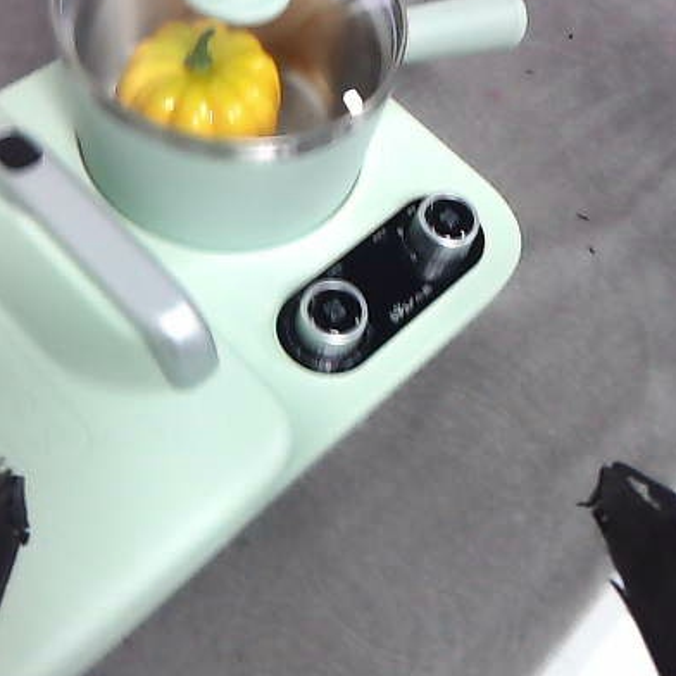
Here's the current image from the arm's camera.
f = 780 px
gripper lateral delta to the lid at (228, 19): 3.7 centimeters to the left.
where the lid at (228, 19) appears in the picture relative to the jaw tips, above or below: Above.
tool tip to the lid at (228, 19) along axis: 24.5 centimeters.
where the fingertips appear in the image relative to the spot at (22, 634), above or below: Above.
